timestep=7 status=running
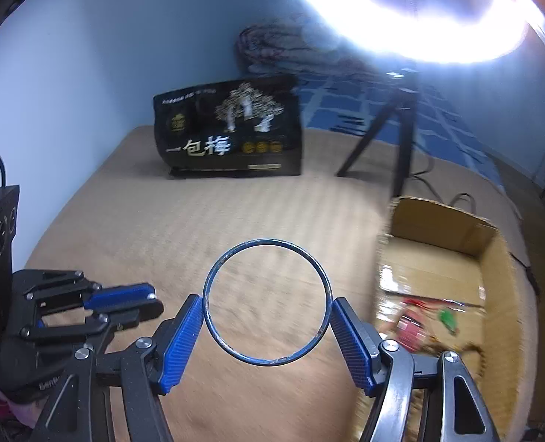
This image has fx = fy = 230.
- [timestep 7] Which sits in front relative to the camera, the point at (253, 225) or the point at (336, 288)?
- the point at (336, 288)
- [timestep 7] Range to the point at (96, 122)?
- 42.6 centimetres
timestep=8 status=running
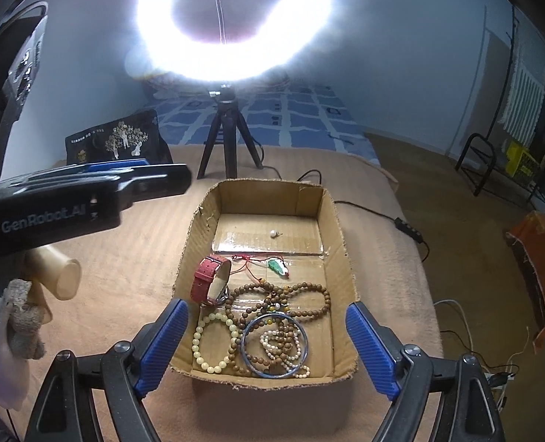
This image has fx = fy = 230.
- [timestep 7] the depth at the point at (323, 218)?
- 29.4 centimetres
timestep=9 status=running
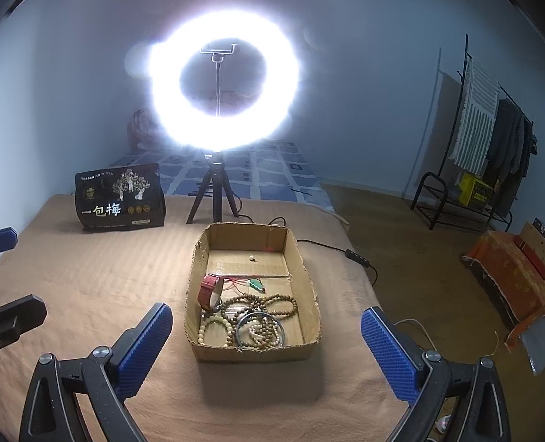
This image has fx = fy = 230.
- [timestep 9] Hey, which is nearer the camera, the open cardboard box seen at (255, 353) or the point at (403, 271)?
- the open cardboard box seen at (255, 353)
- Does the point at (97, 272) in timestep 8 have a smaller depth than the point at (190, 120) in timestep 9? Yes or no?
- yes
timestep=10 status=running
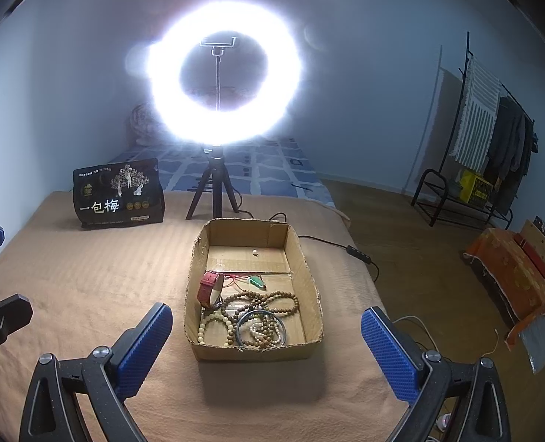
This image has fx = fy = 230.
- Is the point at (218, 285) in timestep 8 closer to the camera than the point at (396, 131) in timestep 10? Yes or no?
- yes
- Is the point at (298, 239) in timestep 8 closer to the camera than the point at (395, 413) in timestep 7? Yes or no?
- no
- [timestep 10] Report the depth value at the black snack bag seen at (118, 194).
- 44.6 centimetres
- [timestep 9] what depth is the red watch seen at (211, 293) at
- 30.7 centimetres
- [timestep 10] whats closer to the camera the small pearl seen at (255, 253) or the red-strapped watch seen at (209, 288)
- the red-strapped watch
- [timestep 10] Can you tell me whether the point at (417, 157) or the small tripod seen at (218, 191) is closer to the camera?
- the small tripod seen at (218, 191)
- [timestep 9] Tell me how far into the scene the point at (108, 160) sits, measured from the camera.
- 89.9 centimetres
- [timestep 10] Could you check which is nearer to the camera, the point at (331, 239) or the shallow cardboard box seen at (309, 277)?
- the shallow cardboard box seen at (309, 277)
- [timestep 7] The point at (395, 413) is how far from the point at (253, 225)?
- 26.6 centimetres
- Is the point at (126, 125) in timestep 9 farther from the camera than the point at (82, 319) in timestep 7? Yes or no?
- yes
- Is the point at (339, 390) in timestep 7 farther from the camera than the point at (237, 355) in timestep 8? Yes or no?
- no
